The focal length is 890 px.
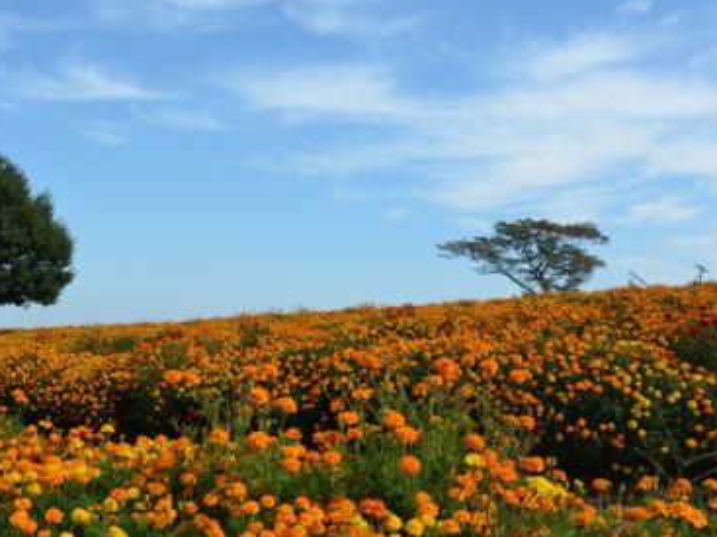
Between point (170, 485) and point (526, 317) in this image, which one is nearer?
point (170, 485)

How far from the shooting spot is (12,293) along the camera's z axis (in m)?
38.9

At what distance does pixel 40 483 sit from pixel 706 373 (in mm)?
6481

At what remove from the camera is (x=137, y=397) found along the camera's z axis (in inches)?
383

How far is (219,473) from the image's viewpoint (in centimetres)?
458

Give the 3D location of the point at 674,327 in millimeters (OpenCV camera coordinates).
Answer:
(3666, 685, 10680)

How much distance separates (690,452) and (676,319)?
14.1ft

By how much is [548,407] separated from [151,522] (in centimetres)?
471

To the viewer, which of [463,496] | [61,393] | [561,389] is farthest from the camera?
[61,393]

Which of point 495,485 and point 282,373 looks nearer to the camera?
point 495,485

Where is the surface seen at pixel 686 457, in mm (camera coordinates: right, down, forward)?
(2604, 1513, 7319)

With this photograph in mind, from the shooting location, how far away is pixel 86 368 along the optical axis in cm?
1145

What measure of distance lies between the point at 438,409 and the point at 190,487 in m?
1.83

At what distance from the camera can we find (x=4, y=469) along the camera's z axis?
17.8ft

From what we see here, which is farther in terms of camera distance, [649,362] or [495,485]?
[649,362]

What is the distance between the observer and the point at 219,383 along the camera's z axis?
8934 mm

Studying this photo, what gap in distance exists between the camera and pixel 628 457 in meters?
7.50

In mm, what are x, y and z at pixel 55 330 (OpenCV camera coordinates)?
(-8164, 1692, 23362)

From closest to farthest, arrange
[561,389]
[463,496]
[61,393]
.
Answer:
[463,496] → [561,389] → [61,393]

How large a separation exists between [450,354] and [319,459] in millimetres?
4513

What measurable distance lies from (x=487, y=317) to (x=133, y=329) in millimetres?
9826

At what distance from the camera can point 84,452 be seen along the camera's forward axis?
218 inches

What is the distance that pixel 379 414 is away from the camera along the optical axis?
4998 millimetres
